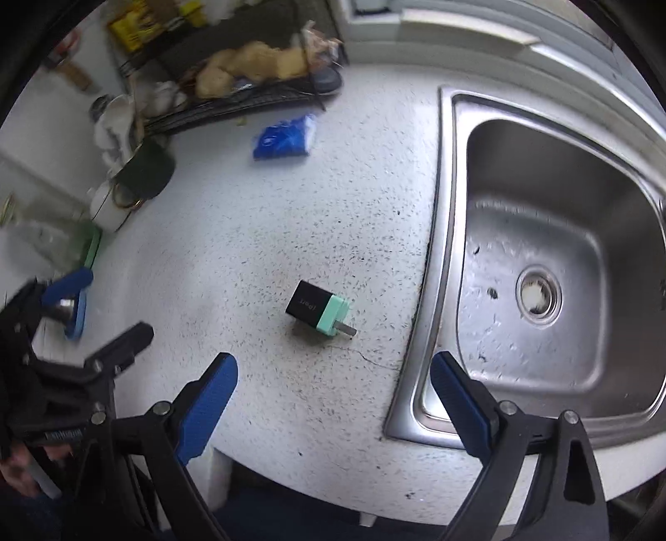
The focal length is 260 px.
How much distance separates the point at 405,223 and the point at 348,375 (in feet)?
0.432

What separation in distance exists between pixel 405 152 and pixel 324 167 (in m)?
0.083

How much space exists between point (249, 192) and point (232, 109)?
194 mm

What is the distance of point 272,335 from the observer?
7.76 inches

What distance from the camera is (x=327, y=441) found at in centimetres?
16.4

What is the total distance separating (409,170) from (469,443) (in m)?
0.218

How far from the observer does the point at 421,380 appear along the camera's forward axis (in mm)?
160

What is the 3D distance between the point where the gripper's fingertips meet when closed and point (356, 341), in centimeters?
5.5

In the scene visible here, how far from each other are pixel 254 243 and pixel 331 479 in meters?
0.226

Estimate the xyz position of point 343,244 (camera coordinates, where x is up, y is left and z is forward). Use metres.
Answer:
(0.029, -0.005, 0.204)

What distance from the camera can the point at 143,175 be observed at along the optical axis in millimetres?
272

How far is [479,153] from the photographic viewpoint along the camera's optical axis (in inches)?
10.55

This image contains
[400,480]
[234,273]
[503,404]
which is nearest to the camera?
[503,404]

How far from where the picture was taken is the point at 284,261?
21.2cm

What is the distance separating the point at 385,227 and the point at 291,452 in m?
0.209

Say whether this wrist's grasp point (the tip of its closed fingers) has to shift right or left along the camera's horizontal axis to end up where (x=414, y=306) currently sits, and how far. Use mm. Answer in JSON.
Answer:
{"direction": "right", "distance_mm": 57}

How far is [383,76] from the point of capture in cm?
26.0

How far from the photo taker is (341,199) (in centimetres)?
21.6

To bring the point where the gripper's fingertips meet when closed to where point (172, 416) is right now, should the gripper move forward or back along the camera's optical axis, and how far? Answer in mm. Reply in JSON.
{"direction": "back", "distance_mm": 72}

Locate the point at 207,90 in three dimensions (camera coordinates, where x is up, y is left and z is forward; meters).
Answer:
(0.259, 0.179, 0.226)

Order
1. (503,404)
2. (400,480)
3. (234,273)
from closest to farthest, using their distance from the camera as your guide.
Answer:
(503,404), (400,480), (234,273)

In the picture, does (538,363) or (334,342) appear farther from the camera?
(538,363)

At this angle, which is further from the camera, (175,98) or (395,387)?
(175,98)

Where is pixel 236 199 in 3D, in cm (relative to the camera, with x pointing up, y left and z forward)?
(8.8, 11.3, 24.7)

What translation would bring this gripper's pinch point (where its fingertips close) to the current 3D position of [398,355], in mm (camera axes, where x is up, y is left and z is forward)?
(-20, -44, 41)

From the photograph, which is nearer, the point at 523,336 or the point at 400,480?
the point at 400,480

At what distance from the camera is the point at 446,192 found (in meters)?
0.193
